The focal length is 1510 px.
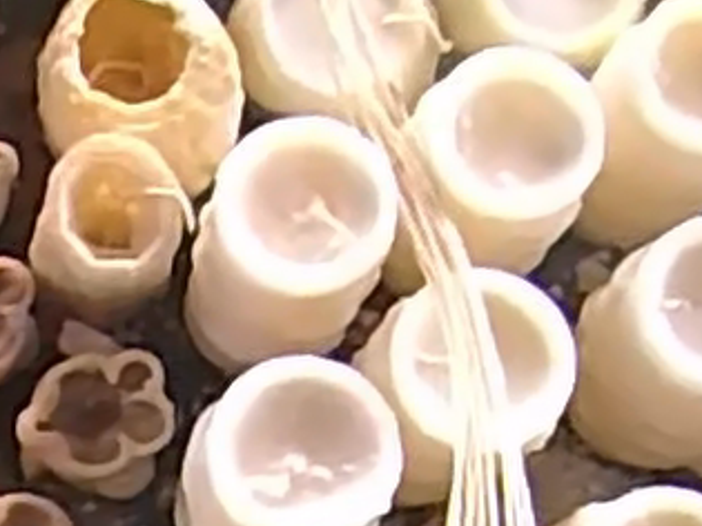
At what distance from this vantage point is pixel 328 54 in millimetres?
566

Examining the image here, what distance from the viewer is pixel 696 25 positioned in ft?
1.743

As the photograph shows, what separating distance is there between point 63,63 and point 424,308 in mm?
155

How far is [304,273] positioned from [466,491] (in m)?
0.087

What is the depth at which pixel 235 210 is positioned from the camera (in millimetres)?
490

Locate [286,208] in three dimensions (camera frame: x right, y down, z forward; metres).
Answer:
(-0.021, -0.018, 0.494)

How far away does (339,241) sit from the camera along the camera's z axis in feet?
1.603

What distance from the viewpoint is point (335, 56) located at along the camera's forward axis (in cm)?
56.6

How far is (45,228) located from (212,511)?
4.21 inches

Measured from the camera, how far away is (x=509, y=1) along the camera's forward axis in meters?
0.581

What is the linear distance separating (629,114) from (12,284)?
0.217 meters

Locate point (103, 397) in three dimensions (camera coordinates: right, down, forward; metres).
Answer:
(-0.085, 0.046, 0.512)

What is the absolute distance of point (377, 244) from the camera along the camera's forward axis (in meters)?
0.493

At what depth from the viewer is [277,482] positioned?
46.4 centimetres

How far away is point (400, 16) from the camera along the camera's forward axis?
0.565 m

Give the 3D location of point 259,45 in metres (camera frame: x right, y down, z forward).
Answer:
(-0.034, -0.079, 0.558)
